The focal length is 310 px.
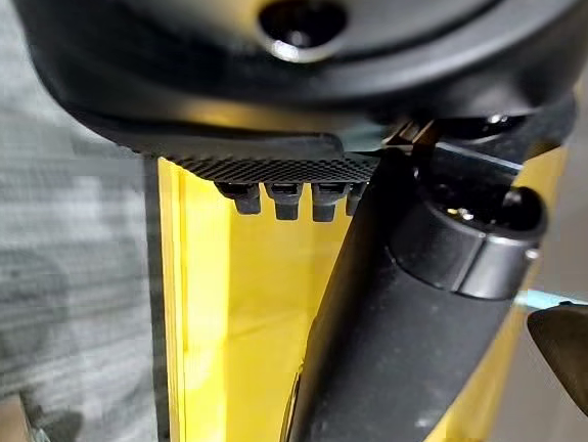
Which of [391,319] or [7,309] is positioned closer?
[391,319]

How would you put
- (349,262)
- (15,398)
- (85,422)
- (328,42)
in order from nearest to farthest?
1. (328,42)
2. (349,262)
3. (15,398)
4. (85,422)

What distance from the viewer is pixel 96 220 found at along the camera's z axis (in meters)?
0.60

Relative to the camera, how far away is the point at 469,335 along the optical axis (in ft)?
0.19

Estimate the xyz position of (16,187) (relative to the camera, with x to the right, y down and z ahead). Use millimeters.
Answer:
(-435, -51, 521)

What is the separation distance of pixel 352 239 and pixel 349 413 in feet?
0.13

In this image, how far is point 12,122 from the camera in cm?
50.8

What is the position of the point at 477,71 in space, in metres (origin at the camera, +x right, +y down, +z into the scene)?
(0.027, -0.022, 0.045)

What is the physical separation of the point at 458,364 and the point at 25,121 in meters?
0.67

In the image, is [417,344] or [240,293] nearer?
[417,344]

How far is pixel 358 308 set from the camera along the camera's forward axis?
6.3 cm

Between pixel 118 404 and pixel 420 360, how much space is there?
2.723ft

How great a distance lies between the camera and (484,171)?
0.06 meters

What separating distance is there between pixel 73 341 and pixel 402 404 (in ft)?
2.36

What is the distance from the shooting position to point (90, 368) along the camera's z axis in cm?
63.3

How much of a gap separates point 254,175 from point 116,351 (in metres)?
0.71

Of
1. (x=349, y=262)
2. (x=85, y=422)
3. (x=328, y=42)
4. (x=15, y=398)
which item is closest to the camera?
(x=328, y=42)

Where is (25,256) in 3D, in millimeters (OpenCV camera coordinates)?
(-443, 60, 539)

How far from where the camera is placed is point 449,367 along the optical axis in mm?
60

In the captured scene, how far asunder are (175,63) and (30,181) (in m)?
0.63

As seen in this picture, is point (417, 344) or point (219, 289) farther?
point (219, 289)

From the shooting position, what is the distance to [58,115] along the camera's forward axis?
1.777 ft

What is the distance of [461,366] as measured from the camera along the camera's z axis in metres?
0.06
